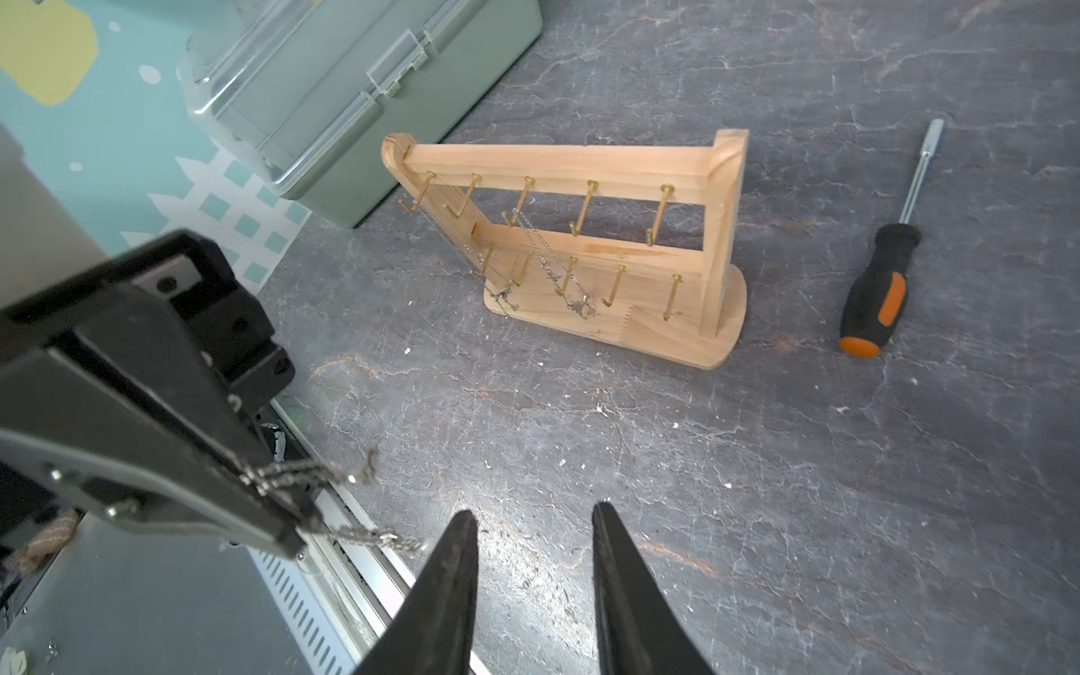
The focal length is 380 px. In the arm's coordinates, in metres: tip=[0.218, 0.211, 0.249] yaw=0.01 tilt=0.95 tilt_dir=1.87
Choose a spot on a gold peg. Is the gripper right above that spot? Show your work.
Gold peg: pixel (665, 188)
Going straight down, the gripper lands at: (646, 524)
Error right in the image: about 0.046 m
Error up in the image: about 0.145 m
Image right, in the arm's axes = (cos(yaw), sin(yaw)) = (cos(0.01), sin(0.01)) = (1.000, 0.010)
Image up, in the arm's axes = (-sin(yaw), cos(yaw)) = (-0.010, 1.000)
Move = error right * image right + error up * image up = 0.046 * (1.000, 0.010) + 0.145 * (-0.010, 1.000) = (0.045, 0.145) m
Goal = tip + move = (0.218, 0.211) + (0.045, 0.145) = (0.263, 0.356) m
Distance to move = sqrt(0.045^2 + 0.145^2) = 0.152 m
Lined up (within 0.02 m)? 0.152 >= 0.02, so no
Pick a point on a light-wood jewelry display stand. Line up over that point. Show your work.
Light-wood jewelry display stand: pixel (650, 298)
Going straight down, the gripper lands at: (646, 524)
Error right in the image: about 0.025 m
Error up in the image: about 0.173 m
Image right, in the arm's axes = (cos(yaw), sin(yaw)) = (cos(0.01), sin(0.01)) = (1.000, 0.010)
Image up, in the arm's axes = (-sin(yaw), cos(yaw)) = (-0.010, 1.000)
Move = error right * image right + error up * image up = 0.025 * (1.000, 0.010) + 0.173 * (-0.010, 1.000) = (0.023, 0.173) m
Goal = tip + move = (0.218, 0.211) + (0.023, 0.173) = (0.241, 0.384) m
Distance to move = sqrt(0.023^2 + 0.173^2) = 0.175 m
Lined up to begin with (within 0.02 m)? 0.175 >= 0.02, so no
